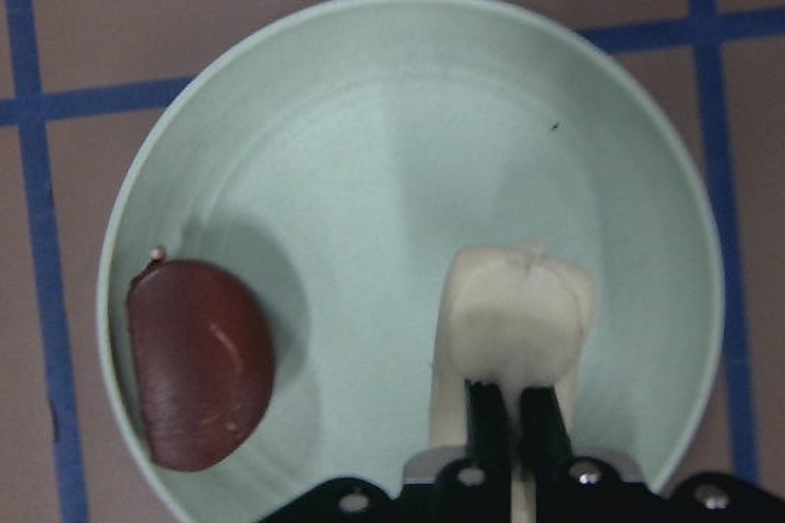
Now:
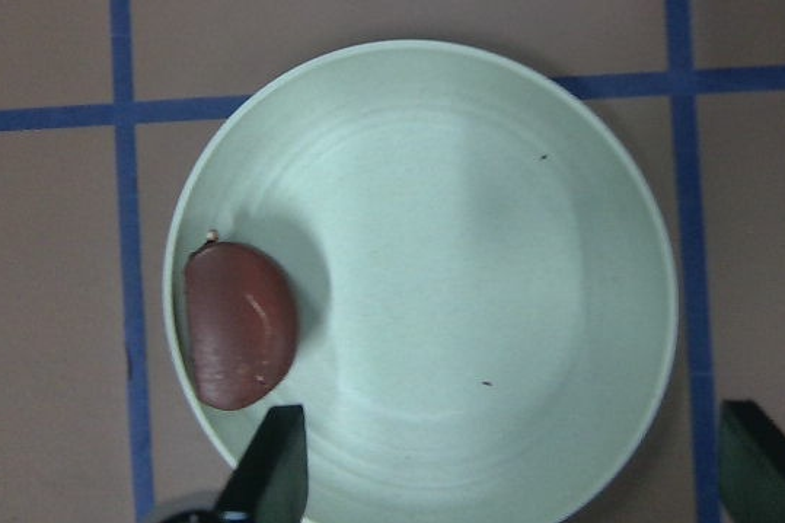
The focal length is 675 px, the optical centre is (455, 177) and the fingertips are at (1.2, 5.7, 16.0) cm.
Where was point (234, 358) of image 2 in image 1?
[197, 406]
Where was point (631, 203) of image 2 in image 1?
[662, 173]
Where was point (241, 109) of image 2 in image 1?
[184, 94]
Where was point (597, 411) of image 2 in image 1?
[632, 419]
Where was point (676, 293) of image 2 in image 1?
[719, 275]
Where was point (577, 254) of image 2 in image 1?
[597, 238]
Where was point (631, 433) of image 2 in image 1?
[674, 440]
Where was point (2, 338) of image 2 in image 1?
out of view
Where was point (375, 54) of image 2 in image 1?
[349, 13]
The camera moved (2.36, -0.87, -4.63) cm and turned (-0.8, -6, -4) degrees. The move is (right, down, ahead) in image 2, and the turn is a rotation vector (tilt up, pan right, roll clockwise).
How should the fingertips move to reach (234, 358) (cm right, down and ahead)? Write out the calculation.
Same point in image 1: (197, 406)
Lens distortion: small
With the camera's turn undone = (197, 406) rotated by (0.8, 6, 4) degrees = (262, 372)
Shift in x = 262 - 234 = 28 px
Pixels from centre = 262 - 455 = -193 px
Depth = (focal length · move right - pixels from centre · move ahead) / shift = (675 · 2.36 - (-193) · (-4.63)) / 28 = (1593 - 893.59) / 28 = 699.41 / 28 = 25.0 cm
Right of the camera = (x - centre x) · depth / focal length = (234 - 455) · 25.0 / 675 = -8.2 cm
Down from the camera = (y - centre y) · depth / focal length = (358 - 177) · 25.0 / 675 = 6.7 cm
From the fingertips = (right, down, depth) - fingertips = (-8.2, 6.7, 25.0) - (1.2, 5.7, 16.0) = (-9.4, 1.0, 9.0) cm
If I closed now, would that point be between the fingertips? no
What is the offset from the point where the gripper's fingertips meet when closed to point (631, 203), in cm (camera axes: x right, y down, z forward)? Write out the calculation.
Same point in image 1: (662, 173)
Lens distortion: small
With the camera's turn undone = (662, 173) rotated by (0.8, 6, 4) degrees = (742, 181)
Shift in x = 742 - 631 = 111 px
Pixels from centre = 742 - 455 = 287 px
Depth = (focal length · move right - pixels from centre · move ahead) / shift = (675 · 2.36 - 287 · (-4.63)) / 111 = (1593 - (-1328.81)) / 111 = 2921.81 / 111 = 26.3 cm
Right of the camera = (x - centre x) · depth / focal length = (631 - 455) · 26.3 / 675 = 6.9 cm
Down from the camera = (y - centre y) · depth / focal length = (203 - 177) · 26.3 / 675 = 1.0 cm
From the fingertips = (right, down, depth) - fingertips = (6.9, 1.0, 26.3) - (1.2, 5.7, 16.0) = (5.7, -4.7, 10.3) cm
If I closed now, would that point be between the fingertips? no
